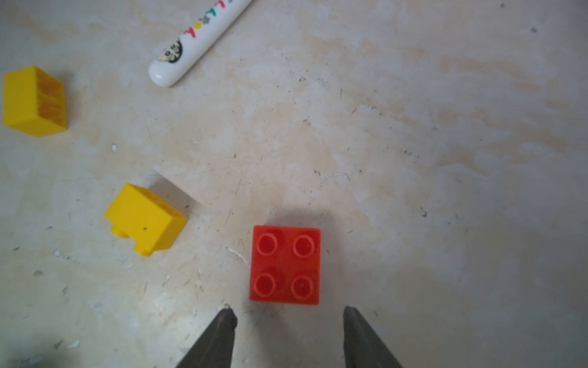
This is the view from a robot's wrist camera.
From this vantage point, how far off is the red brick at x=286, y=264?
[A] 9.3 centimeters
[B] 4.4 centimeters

A

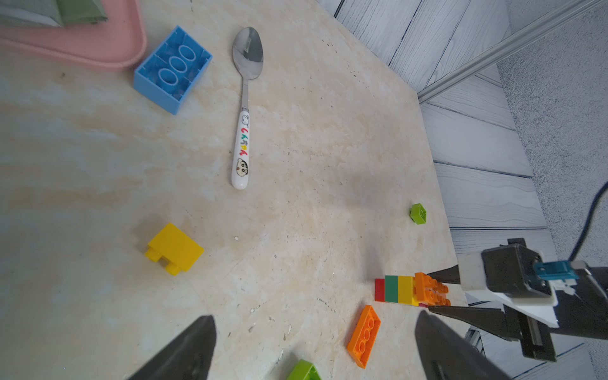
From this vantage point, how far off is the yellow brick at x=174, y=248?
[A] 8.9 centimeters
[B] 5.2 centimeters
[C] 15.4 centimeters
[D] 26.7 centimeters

C

